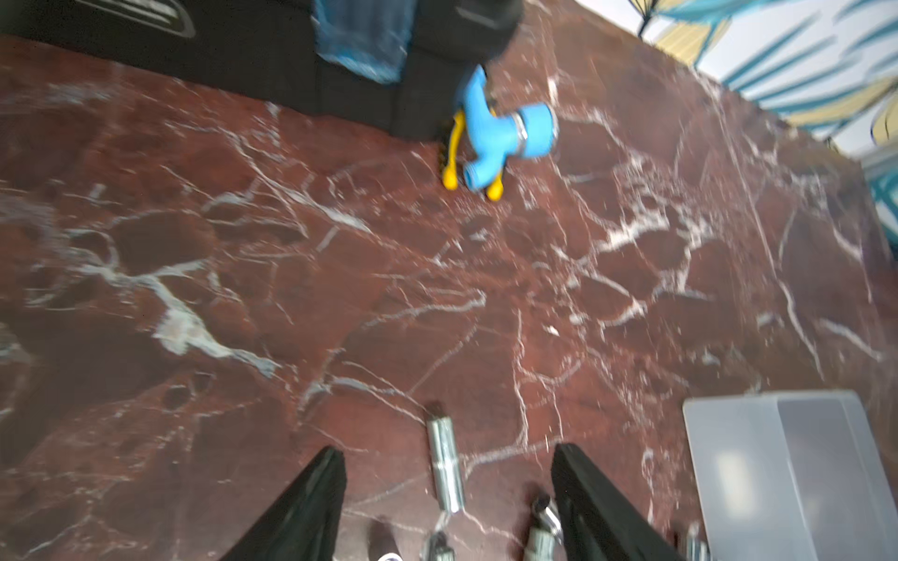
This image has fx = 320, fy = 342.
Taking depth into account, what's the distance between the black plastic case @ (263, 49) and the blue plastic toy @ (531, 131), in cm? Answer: As the crow flies, the black plastic case @ (263, 49) to the blue plastic toy @ (531, 131) is 18.5 centimetres.
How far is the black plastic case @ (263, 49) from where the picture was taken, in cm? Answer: Along the camera's viewing axis, the black plastic case @ (263, 49) is 18.6 centimetres out.
